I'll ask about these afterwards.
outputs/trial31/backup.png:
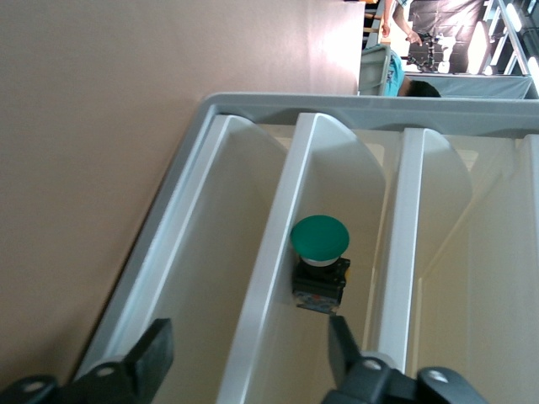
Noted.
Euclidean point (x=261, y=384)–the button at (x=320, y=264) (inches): 3
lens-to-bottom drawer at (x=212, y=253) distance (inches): 10
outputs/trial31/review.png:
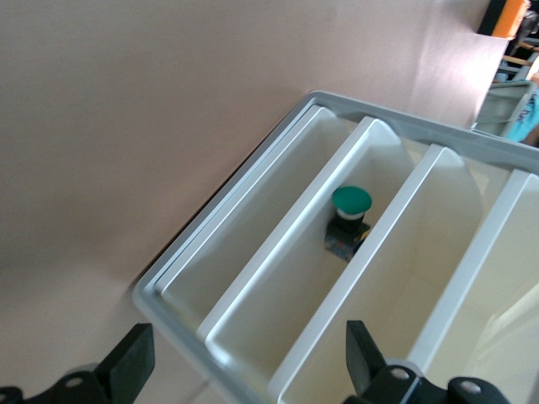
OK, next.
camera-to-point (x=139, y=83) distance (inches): 9
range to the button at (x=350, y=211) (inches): 12
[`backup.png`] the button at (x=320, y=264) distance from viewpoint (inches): 8
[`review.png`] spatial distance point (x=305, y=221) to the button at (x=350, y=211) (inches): 2
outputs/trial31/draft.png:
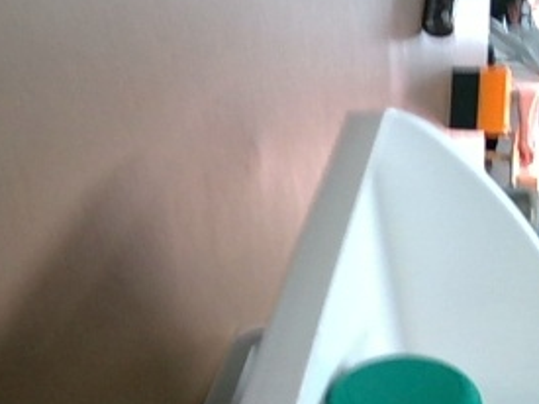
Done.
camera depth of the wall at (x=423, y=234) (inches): 10
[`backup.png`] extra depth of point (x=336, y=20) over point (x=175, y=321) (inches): 19
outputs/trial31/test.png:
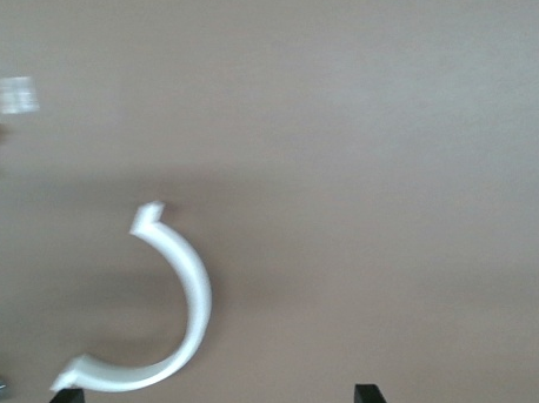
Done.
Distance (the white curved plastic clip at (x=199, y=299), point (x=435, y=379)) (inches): 9
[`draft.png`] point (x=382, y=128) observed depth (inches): 9
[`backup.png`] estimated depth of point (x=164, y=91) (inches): 8
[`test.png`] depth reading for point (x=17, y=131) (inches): 15
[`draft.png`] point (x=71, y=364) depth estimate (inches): 9
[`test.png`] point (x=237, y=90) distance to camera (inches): 15
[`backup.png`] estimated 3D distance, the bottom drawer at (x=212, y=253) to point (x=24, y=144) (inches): 6
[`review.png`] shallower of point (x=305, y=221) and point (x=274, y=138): point (x=305, y=221)
